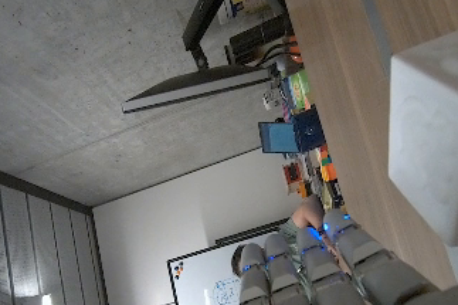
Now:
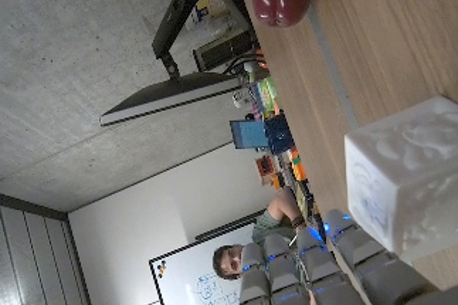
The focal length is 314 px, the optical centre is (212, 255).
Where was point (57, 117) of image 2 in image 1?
[86, 109]
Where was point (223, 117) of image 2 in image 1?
[253, 120]
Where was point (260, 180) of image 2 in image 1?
[286, 189]
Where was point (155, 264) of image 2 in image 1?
[173, 265]
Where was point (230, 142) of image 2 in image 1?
[258, 147]
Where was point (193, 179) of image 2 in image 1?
[218, 182]
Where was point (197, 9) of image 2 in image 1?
[232, 2]
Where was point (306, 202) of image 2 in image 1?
[333, 204]
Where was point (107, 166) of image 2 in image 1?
[133, 163]
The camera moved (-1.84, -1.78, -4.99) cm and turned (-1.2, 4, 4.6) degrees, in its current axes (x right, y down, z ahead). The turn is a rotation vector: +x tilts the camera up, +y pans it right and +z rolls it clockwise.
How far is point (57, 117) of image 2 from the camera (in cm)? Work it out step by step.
In image 1: (86, 109)
Lens distortion: small, but non-square pixels can throw off triangulation
Estimated depth: about 152.1 cm
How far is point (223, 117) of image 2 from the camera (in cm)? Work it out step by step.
In image 1: (253, 120)
Lens distortion: small, but non-square pixels can throw off triangulation
Estimated depth: about 206.0 cm
